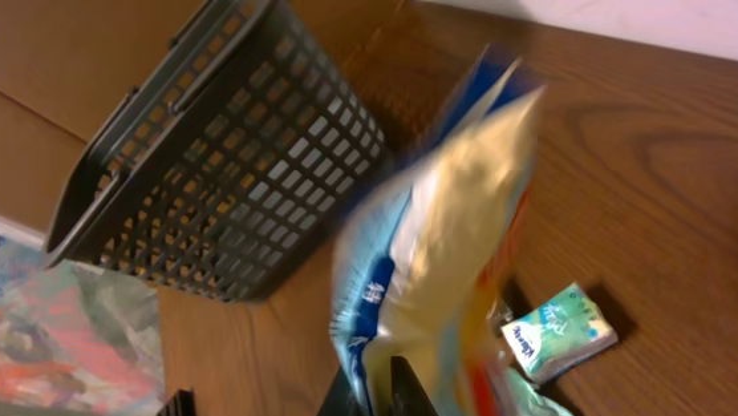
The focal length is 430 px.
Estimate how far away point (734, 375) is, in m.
0.28
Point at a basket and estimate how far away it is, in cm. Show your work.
Position in the image: (232, 154)
Edges: (136, 275), (321, 51)
Apparent size = sqrt((321 - 136)**2 + (275 - 51)**2) = 291 px
True size ~ 34.8 cm
Depth = focal length * true size / apparent size = 430 * 34.8 / 291 = 51.4 cm
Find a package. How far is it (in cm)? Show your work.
Position in the image: (563, 332)
Edges: (518, 359), (599, 310)
Apparent size = sqrt((599 - 518)**2 + (359 - 310)**2) = 95 px
True size ~ 7.2 cm
Depth = focal length * true size / apparent size = 430 * 7.2 / 95 = 32.6 cm
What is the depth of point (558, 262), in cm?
39.6
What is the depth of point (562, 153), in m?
0.45
